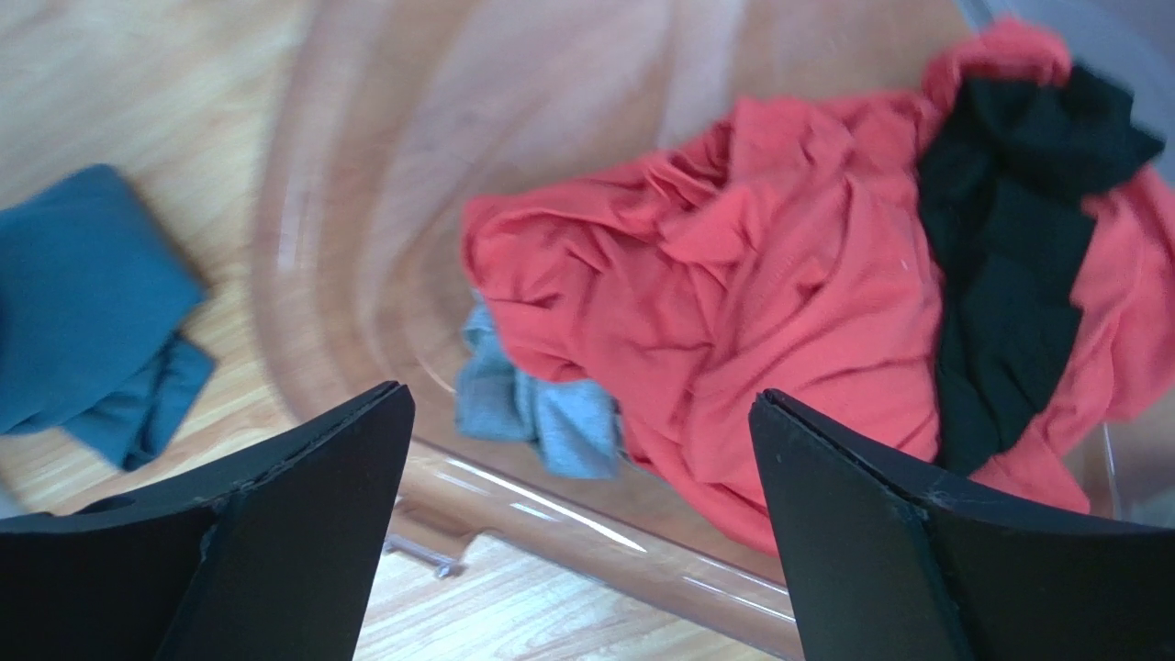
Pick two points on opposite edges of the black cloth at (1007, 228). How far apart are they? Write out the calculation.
True size ≈ 14.5 cm
Endpoints: (936, 389), (1080, 66)
Apparent size = √((1080 − 936)² + (389 − 66)²) = 354 px
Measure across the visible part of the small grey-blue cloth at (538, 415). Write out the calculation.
True size ≈ 9.3 cm
Endpoints: (468, 363), (616, 473)
Apparent size = √((616 − 468)² + (473 − 363)²) = 184 px
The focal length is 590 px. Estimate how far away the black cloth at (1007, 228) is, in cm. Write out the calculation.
Distance = focal length × true size ÷ apparent size = 590 × 14.5 ÷ 354 = 24.2 cm
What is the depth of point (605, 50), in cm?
33.6
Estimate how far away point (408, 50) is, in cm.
36.0
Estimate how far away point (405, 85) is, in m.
0.36
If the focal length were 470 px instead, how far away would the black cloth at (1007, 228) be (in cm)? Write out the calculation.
Distance = focal length × true size ÷ apparent size = 470 × 14.5 ÷ 354 = 19.3 cm
